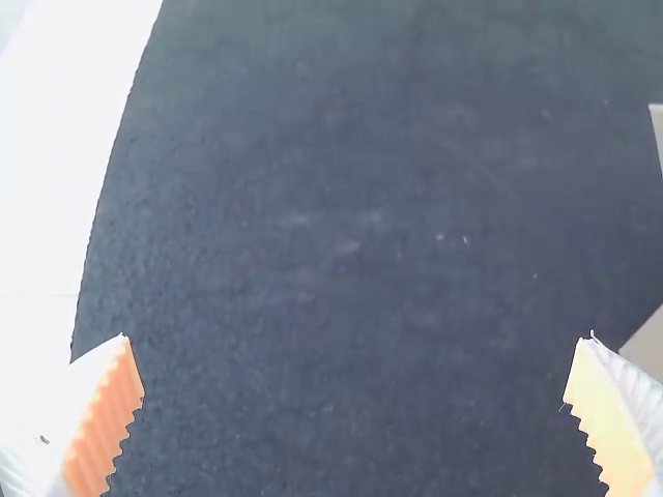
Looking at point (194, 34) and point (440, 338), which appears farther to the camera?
point (194, 34)

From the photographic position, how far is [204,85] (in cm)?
52.4

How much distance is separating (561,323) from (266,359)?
0.215m

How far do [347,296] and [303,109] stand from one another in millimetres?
193

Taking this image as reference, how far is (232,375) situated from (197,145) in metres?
0.216

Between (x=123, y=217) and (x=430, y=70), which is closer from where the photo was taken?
(x=123, y=217)

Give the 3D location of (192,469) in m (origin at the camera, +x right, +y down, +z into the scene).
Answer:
(-0.110, 0.140, 0.343)

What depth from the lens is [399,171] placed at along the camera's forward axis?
1.535 ft

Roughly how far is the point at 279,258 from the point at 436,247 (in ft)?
0.389

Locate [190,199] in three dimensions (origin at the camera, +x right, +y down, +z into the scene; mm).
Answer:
(-138, -49, 453)

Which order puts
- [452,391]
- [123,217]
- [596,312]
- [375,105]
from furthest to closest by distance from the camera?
[375,105] > [123,217] > [596,312] > [452,391]

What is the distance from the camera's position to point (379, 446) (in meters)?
0.355

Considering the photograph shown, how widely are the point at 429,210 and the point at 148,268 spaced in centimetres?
22.5

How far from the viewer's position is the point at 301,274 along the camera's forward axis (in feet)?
1.372

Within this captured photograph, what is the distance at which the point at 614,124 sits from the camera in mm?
505

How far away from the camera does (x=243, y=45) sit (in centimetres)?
55.6

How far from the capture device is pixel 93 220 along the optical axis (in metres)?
0.446

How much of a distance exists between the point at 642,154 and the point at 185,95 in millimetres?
451

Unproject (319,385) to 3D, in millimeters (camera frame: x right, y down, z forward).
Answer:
(-25, 85, 376)

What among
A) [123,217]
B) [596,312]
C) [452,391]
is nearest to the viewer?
[452,391]

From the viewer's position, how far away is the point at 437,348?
15.37 inches

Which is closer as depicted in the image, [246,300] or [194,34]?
[246,300]

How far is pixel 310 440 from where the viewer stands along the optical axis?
356 mm
